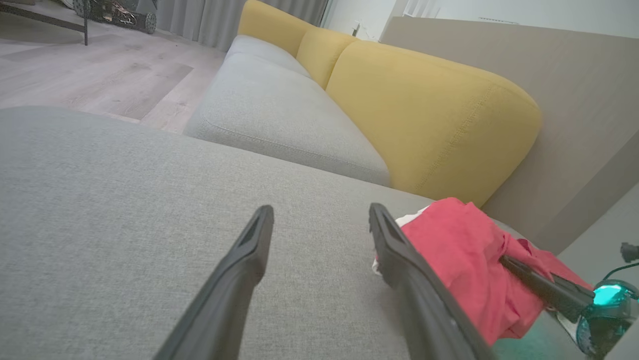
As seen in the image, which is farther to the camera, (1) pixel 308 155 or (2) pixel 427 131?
(2) pixel 427 131

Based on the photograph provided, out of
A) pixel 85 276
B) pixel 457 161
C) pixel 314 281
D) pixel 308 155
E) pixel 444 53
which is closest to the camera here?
pixel 85 276

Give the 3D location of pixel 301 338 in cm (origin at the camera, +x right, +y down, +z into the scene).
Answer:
(-1.3, 11.0, 18.1)

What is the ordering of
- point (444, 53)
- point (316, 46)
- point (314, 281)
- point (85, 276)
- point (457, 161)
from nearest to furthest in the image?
point (85, 276), point (314, 281), point (457, 161), point (444, 53), point (316, 46)

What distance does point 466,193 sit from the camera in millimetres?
727

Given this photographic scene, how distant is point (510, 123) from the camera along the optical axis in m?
0.61

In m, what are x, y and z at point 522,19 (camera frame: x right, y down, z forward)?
(0.917, -0.770, 1.039)

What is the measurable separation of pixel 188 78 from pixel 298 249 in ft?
6.35

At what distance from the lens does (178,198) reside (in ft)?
0.81

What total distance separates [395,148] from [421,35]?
3.008 ft

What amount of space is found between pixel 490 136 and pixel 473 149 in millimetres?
52

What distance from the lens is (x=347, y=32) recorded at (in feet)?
7.35

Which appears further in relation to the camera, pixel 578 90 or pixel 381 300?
pixel 578 90

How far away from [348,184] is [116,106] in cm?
120.3

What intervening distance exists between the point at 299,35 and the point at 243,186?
8.639 feet

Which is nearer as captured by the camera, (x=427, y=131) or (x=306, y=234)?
(x=306, y=234)

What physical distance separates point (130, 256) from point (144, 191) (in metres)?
0.08

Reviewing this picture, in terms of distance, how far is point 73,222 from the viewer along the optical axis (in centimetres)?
18.5

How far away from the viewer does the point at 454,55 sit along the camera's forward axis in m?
1.06

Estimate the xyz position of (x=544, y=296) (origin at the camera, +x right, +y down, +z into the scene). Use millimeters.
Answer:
(233, 109, 241)

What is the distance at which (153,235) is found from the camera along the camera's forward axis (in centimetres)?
20.2

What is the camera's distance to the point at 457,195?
2.369 ft

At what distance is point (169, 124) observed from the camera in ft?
3.59
